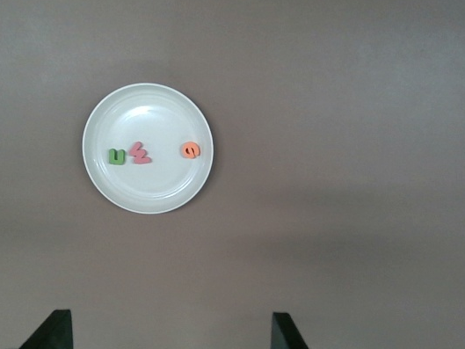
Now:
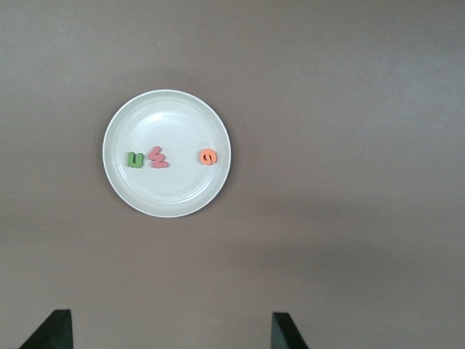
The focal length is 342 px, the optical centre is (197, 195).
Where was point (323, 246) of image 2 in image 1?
[313, 236]
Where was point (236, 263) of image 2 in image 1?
[225, 257]
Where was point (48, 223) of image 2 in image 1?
[33, 225]
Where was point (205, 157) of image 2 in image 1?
[187, 151]
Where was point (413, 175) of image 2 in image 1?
[402, 159]
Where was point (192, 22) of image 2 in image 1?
[167, 12]
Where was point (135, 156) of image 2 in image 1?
[117, 152]
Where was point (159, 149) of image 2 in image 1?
[140, 144]
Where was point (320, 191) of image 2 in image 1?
[307, 180]
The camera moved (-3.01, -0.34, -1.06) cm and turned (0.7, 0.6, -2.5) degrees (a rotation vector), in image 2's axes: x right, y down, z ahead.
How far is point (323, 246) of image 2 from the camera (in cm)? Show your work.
In image 1: (313, 236)
Lens distortion: small
Corrected for the turn = (313, 236) rotated by (-0.7, -0.6, 2.5) degrees = (307, 245)
Shift in x = 307 - 323 = -16 px
Pixels from centre = 307 - 197 = 110 px
Depth = (focal length * move right - pixels from centre * move ahead) / shift = (342 * (-3.01) - 110 * (-1.06)) / (-16) = (-1029.42 - (-116.6)) / (-16) = -912.82 / (-16) = 57.1 cm
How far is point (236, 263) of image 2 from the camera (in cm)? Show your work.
In image 1: (225, 257)
Lens distortion: small
Corrected for the turn = (225, 257) rotated by (-0.7, -0.6, 2.5) degrees = (219, 262)
Shift in x = 219 - 236 = -17 px
Pixels from centre = 219 - 197 = 22 px
Depth = (focal length * move right - pixels from centre * move ahead) / shift = (342 * (-3.01) - 22 * (-1.06)) / (-17) = (-1029.42 - (-23.32)) / (-17) = -1006.1 / (-17) = 59.2 cm
